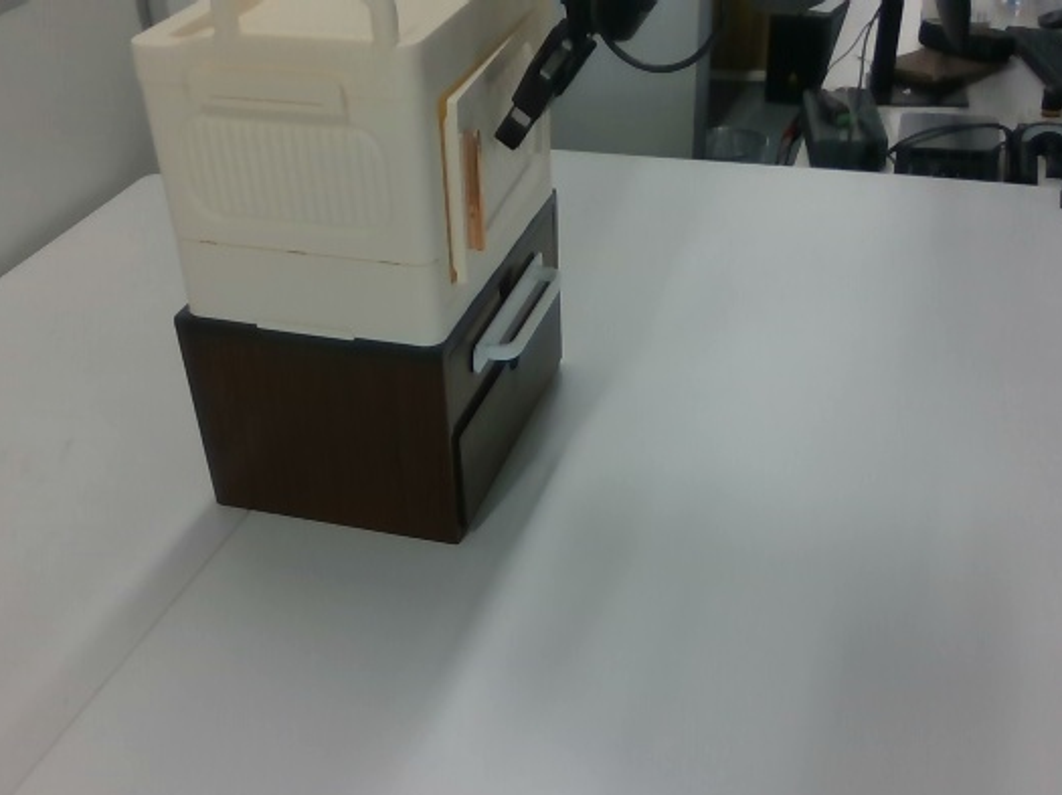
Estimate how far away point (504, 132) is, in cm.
102.7
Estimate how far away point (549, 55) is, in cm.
95.8
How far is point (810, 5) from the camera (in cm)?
80.4
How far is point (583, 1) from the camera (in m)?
0.926
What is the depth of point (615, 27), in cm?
93.6
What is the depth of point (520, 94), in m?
0.978
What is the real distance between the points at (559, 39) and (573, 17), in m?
0.019
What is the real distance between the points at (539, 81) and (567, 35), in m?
0.040
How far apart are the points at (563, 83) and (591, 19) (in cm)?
6.5
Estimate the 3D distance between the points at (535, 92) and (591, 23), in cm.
6.6
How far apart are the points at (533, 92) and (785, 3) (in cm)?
22.5
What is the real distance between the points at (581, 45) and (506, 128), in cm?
10.5
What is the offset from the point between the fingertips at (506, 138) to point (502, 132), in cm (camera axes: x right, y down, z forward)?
-0.4, -0.1, -1.6
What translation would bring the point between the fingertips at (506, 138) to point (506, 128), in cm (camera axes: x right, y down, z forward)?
-0.1, -0.3, -2.0
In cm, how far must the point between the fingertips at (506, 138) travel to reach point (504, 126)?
2.1
